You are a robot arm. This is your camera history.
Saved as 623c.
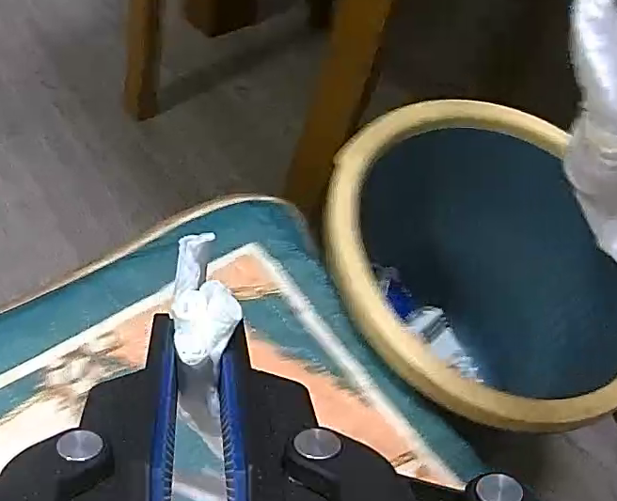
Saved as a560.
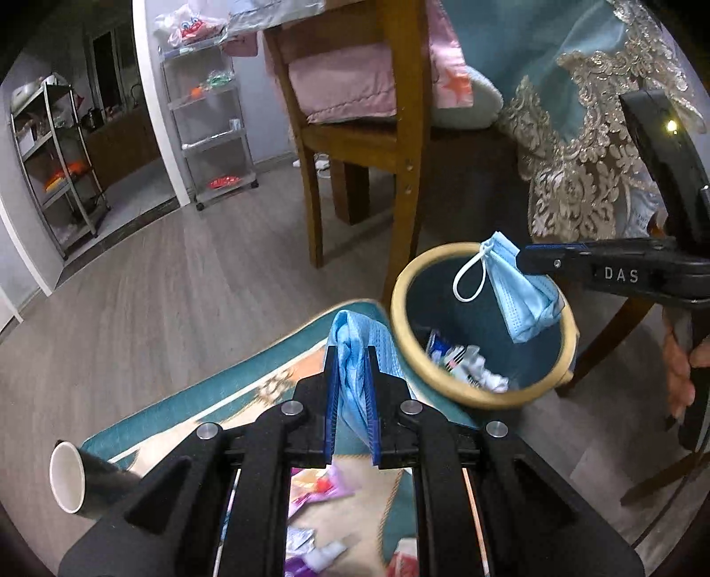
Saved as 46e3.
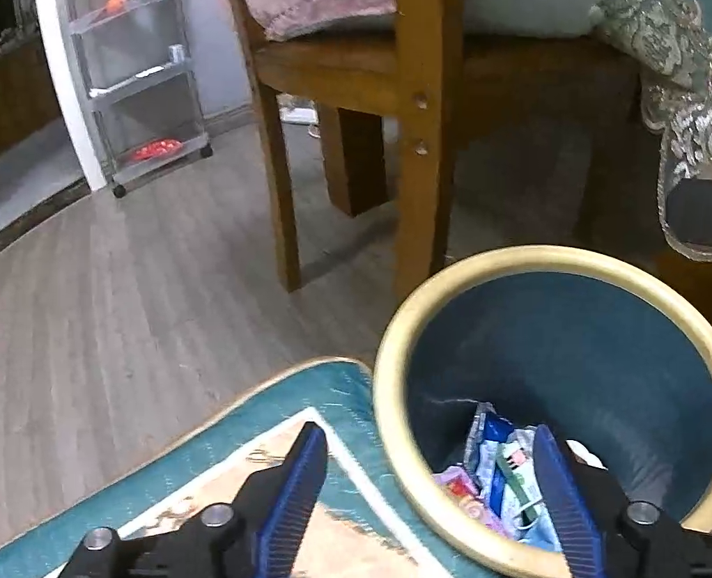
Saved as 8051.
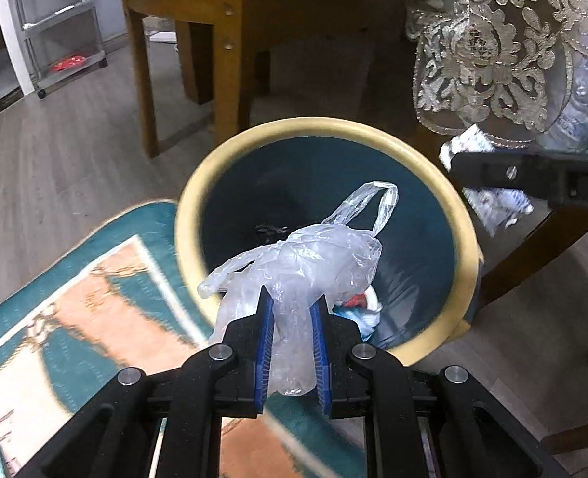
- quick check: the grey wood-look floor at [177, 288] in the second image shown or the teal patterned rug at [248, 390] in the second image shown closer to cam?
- It looks like the teal patterned rug is nearer.
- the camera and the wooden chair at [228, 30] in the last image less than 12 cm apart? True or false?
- false
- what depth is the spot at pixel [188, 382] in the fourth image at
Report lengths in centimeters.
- Estimated at 6.4 cm.
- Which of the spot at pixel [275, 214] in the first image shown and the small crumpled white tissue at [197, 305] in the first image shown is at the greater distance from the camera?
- The spot at pixel [275, 214] in the first image shown is the farther one.
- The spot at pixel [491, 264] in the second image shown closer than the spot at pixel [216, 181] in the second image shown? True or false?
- true
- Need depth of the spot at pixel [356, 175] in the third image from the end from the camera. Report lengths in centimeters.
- Roughly 80.4 cm from the viewpoint.
